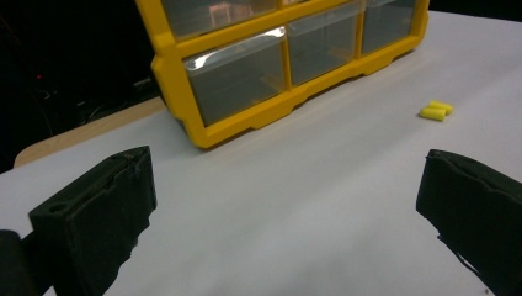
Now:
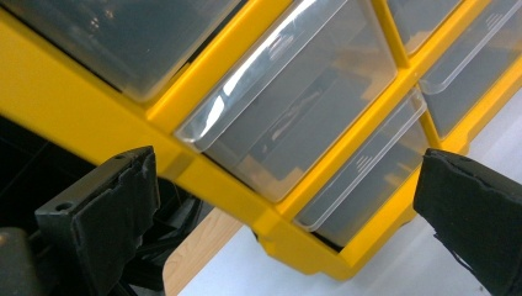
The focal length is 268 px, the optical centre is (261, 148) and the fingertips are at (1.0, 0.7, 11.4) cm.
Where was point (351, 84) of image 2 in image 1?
out of view
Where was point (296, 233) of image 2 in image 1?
[180, 68]
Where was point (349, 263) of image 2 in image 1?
[206, 133]
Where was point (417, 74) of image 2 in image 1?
[286, 17]
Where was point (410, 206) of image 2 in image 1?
[258, 115]
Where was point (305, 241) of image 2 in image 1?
[185, 82]
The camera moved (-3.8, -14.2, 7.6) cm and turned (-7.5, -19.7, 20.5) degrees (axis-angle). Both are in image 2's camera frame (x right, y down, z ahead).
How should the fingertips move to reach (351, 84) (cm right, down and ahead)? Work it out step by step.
Same point in image 1: out of view, so can't triangulate
Depth ≈ 15.3 cm
Right of the camera = (x − centre x) × depth ÷ focal length = (351 − 261) × 15.3 ÷ 268 = 5.1 cm
Down from the camera = (y − centre y) × depth ÷ focal length = (84 − 148) × 15.3 ÷ 268 = -3.7 cm
From the fingertips = (right, down, depth) − fingertips = (5.1, -3.7, 15.3) − (1.0, 0.7, 11.4) = (4.1, -4.4, 3.9) cm
Would the fingertips close on that exact spot? no
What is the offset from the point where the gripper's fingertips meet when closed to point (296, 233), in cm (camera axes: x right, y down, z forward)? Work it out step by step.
Same point in image 1: (180, 68)
Lens distortion: small
Corrected for the turn = (180, 68) rotated by (7.5, 19.7, -20.5) degrees = (243, 52)
Shift in y = 52 − 233 = -181 px
Pixels from centre = 52 − 148 = -96 px
Depth = (focal length × move down − pixels from centre × move ahead) ÷ shift = (268 × (-14.2) − (-96) × 7.6) ÷ (-181) = (-3805.6 − (-729.6)) ÷ (-181) = -3076 ÷ (-181) = 17.0 cm
Right of the camera = (x − centre x) × depth ÷ focal length = (296 − 261) × 17.0 ÷ 268 = 2.2 cm
Down from the camera = (y − centre y) × depth ÷ focal length = (233 − 148) × 17.0 ÷ 268 = 5.4 cm
From the fingertips = (right, down, depth) − fingertips = (2.2, 5.4, 17.0) − (1.0, 0.7, 11.4) = (1.2, 4.7, 5.6) cm
Would the fingertips close on that exact spot? no
